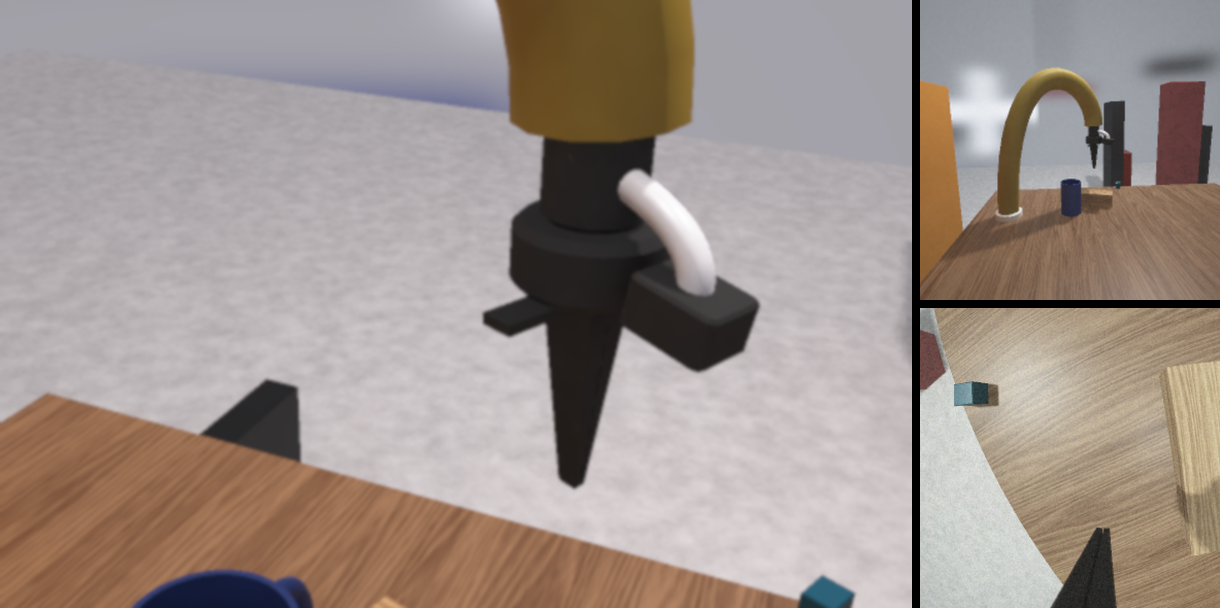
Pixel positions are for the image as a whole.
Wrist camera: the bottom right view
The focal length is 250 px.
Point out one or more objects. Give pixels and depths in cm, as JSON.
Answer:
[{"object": "block", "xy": [971, 394], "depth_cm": 21.4}]

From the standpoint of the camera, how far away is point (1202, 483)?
0.537 ft

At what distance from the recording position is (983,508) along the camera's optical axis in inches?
53.22

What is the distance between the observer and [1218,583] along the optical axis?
0.224 m

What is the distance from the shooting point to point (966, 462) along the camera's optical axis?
1321 millimetres

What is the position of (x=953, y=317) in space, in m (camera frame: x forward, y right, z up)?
(0.237, -0.140, 0.150)

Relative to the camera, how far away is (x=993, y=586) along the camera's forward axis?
1.470 meters

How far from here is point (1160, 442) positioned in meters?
0.211

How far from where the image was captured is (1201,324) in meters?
0.181

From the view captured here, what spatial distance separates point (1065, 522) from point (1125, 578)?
3.52 inches

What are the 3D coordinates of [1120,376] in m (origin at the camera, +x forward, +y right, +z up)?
(0.209, 0.042, 0.071)

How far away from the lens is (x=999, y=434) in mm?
246
